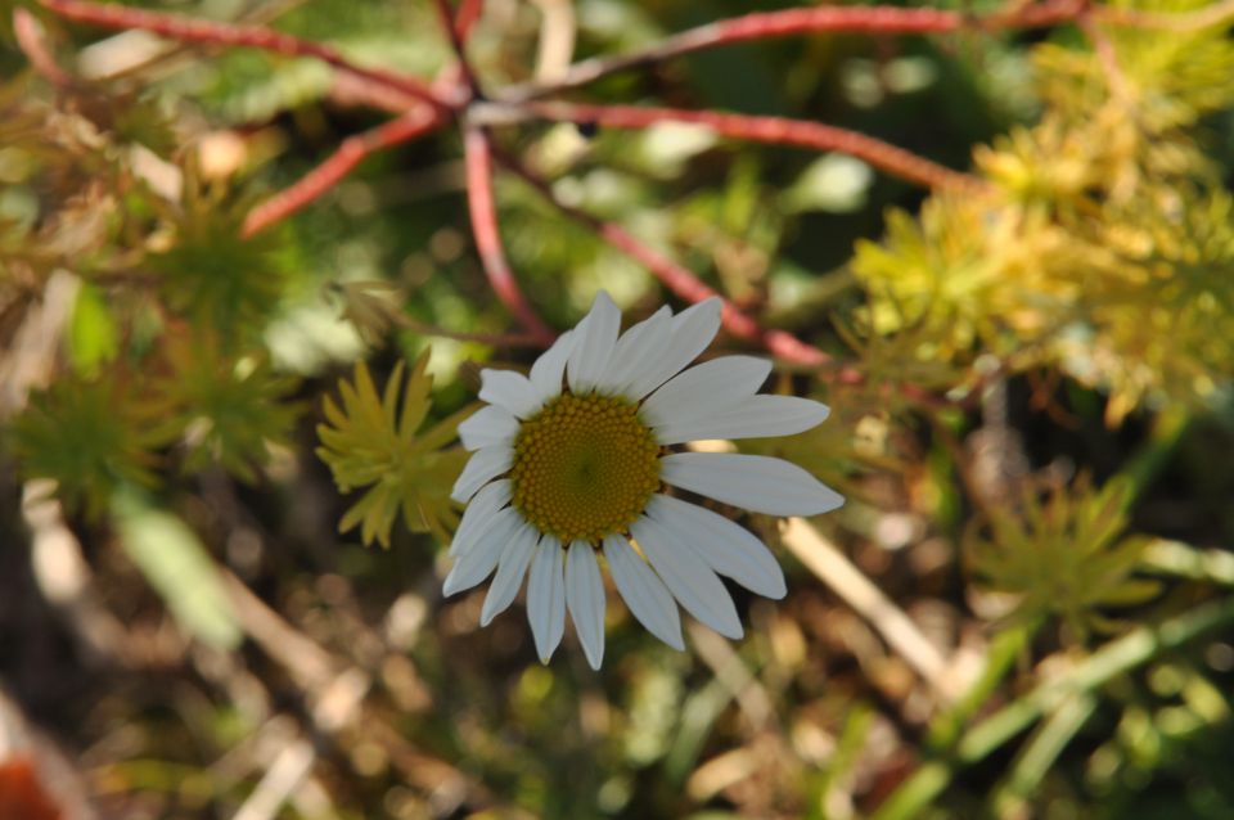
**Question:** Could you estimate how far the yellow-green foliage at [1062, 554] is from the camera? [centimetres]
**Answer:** ~17cm

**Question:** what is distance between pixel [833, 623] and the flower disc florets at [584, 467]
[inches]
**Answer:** ~4in

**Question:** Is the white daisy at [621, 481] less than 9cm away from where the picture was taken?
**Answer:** no

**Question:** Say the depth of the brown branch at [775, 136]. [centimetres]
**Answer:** ~18cm

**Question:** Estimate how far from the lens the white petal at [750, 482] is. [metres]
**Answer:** ~0.15m

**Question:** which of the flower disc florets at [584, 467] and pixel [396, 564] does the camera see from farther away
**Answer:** pixel [396, 564]

